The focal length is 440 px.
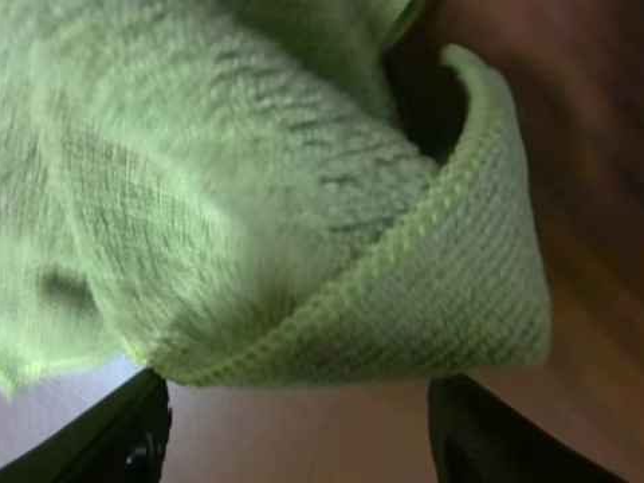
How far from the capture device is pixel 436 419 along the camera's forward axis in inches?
3.66

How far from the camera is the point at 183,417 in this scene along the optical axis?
15.6cm

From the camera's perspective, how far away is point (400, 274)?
0.08m

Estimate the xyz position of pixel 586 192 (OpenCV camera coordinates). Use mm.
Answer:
(80, -15, 136)

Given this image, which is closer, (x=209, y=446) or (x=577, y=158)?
(x=577, y=158)

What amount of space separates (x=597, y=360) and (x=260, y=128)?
0.439ft

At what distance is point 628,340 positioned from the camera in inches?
5.72

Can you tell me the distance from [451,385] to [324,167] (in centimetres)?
4.9

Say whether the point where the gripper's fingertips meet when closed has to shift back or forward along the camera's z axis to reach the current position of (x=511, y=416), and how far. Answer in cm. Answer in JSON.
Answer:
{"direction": "back", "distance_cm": 2.3}

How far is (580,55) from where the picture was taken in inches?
5.08

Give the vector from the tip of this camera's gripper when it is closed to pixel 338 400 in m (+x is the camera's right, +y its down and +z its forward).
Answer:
(0.012, 0.021, 0.058)

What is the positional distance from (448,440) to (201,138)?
77mm

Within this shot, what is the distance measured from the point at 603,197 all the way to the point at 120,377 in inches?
6.75

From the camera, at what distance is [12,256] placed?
128mm

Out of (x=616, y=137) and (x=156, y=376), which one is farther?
(x=616, y=137)

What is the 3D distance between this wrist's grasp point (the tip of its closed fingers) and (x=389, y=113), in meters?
0.08

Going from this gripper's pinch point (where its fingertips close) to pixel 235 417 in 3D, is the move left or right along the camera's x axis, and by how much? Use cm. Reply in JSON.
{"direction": "left", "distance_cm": 2.5}

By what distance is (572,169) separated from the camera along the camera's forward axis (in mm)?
135

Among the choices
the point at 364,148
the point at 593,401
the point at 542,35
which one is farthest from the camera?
the point at 593,401

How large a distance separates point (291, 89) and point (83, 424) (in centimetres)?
6.9

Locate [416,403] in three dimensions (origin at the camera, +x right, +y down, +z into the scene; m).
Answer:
(0.032, 0.056, 0.152)

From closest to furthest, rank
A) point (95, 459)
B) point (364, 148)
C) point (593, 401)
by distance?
point (95, 459), point (364, 148), point (593, 401)

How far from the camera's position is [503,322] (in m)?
0.08

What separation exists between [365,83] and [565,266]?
8.5 centimetres

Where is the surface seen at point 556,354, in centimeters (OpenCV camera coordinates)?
(7.6, 3.7, 14.7)

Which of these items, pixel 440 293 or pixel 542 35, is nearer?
pixel 440 293

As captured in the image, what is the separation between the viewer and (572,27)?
128mm
